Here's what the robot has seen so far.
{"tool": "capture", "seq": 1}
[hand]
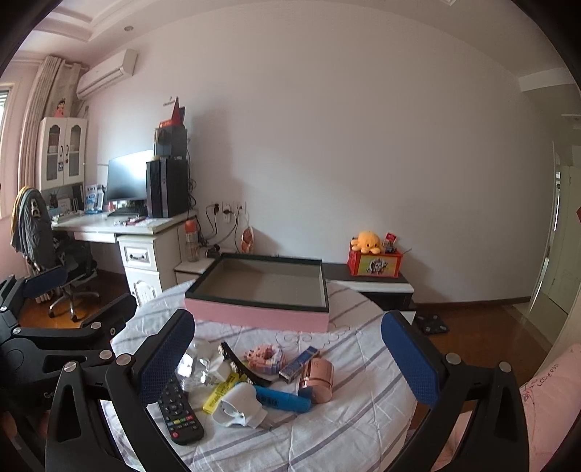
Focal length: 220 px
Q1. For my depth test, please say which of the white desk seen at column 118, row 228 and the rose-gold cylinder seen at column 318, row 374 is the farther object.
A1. white desk

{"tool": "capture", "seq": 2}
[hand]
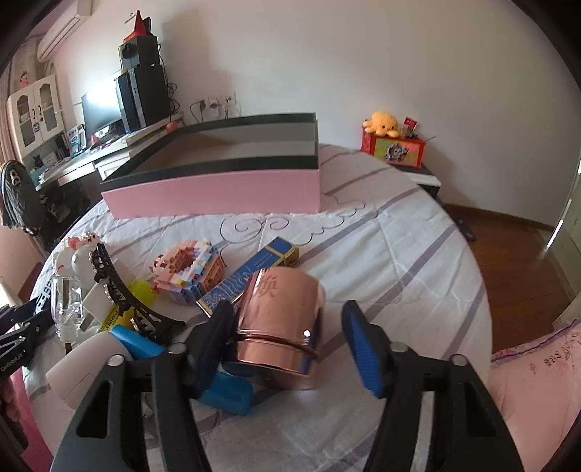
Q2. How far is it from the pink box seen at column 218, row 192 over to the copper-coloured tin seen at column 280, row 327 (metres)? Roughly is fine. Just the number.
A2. 0.16

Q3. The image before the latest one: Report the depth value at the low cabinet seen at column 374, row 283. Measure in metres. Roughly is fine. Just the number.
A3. 1.25

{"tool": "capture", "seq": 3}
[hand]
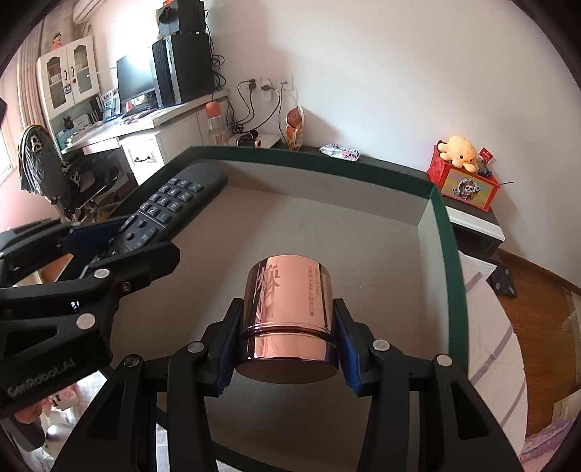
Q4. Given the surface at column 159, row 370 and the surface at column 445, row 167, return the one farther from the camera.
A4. surface at column 445, row 167

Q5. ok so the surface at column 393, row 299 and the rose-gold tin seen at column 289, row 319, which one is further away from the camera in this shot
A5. surface at column 393, row 299

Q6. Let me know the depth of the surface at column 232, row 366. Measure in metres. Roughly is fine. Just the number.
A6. 0.08

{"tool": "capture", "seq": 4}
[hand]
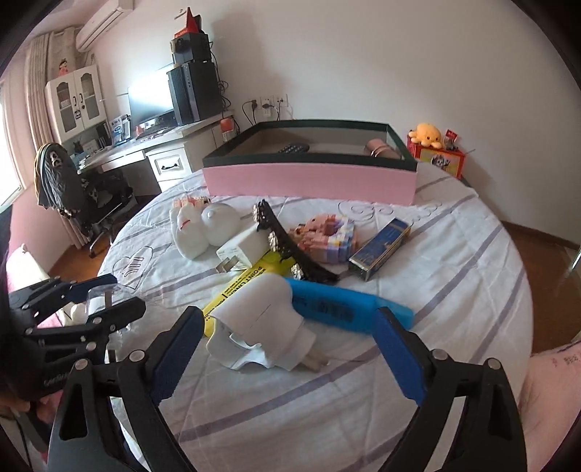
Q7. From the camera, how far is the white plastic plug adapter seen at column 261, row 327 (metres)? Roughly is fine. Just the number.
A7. 0.11

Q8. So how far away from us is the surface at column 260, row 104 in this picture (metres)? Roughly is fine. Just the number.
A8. 1.18

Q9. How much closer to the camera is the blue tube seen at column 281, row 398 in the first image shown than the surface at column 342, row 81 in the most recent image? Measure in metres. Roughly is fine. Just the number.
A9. 0.73

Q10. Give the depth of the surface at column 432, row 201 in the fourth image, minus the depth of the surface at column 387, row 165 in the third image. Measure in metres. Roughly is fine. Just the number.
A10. -0.71

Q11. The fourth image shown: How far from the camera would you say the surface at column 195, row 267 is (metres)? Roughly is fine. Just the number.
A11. 0.20

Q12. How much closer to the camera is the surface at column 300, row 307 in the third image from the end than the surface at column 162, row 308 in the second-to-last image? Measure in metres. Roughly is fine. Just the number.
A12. 0.06

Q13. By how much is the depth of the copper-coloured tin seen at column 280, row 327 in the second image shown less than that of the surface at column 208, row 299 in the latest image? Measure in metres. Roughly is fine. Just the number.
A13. 0.08

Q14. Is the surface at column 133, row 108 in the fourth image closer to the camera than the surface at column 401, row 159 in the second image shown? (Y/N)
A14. N.

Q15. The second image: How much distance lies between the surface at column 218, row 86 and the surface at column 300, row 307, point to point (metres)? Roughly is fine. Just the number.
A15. 1.38

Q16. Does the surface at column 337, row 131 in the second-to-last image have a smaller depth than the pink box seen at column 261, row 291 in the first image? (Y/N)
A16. N.

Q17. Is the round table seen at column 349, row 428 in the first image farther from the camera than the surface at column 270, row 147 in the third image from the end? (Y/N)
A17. N.

